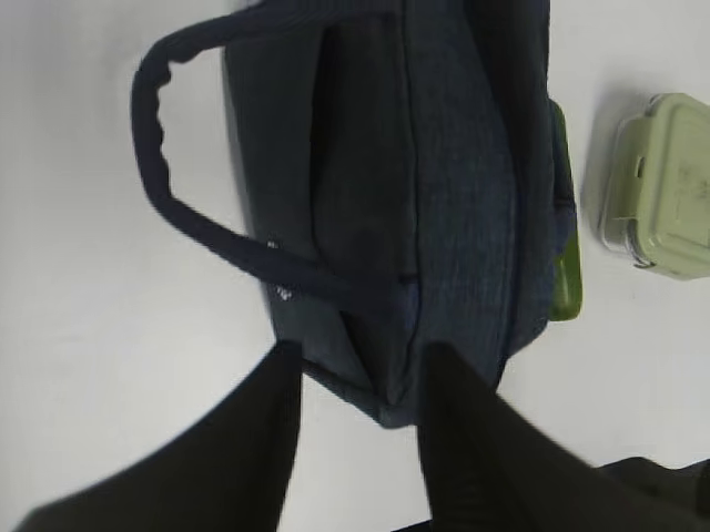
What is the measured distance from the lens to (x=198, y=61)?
37.0cm

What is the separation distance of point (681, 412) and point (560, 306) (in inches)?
6.67

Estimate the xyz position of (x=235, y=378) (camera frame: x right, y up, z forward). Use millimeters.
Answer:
(-81, -89, 373)

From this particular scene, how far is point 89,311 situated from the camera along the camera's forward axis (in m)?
0.34

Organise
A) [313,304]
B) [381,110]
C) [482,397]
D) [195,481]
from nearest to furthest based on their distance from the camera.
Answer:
[195,481] < [482,397] < [381,110] < [313,304]

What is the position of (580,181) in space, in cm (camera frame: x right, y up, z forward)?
(19.1, 5.7, 46.4)

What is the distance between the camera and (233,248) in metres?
0.23

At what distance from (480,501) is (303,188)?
0.22m

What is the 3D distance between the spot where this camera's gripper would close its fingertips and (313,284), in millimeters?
110

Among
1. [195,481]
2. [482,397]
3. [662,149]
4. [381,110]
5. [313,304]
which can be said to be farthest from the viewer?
[662,149]

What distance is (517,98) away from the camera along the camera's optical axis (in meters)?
0.22

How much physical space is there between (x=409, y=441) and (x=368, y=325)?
20.4 centimetres

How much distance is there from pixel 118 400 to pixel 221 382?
0.06 metres

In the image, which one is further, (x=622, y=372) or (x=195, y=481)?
(x=622, y=372)

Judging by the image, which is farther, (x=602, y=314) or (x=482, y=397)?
(x=602, y=314)

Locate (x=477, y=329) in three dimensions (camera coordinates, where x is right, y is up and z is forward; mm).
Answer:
(51, -34, 229)

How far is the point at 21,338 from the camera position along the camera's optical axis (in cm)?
33.2

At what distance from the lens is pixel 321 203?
0.854ft

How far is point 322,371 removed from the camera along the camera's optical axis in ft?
1.05

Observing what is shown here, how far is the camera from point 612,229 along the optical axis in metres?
0.45

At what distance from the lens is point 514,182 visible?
22.6 centimetres

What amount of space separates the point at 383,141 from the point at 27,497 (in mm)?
306

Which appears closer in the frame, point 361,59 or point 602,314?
point 361,59

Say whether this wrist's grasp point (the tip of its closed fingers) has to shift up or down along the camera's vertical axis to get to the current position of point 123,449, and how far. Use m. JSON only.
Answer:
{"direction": "down", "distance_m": 0.096}

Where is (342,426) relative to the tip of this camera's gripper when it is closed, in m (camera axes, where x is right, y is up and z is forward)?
(-0.012, -0.097, 0.275)

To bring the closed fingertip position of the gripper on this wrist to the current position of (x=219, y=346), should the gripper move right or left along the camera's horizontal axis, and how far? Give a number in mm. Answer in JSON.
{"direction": "left", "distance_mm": 94}

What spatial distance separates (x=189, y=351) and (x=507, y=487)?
1.070 feet
